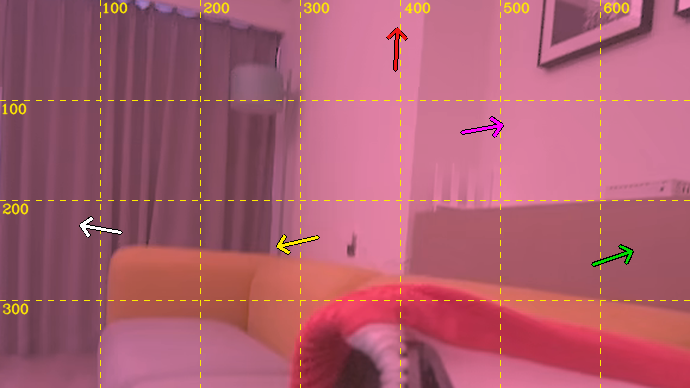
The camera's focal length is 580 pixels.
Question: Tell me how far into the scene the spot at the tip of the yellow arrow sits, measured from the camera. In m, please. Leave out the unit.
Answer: 3.67

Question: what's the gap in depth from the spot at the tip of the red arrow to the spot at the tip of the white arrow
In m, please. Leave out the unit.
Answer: 1.13

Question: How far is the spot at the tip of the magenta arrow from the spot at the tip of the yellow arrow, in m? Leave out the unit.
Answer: 1.94

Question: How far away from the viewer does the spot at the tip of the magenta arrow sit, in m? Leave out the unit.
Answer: 2.09

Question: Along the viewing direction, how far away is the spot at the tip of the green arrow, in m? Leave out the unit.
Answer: 1.15

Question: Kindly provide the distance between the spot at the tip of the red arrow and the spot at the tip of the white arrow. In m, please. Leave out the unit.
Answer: 2.20

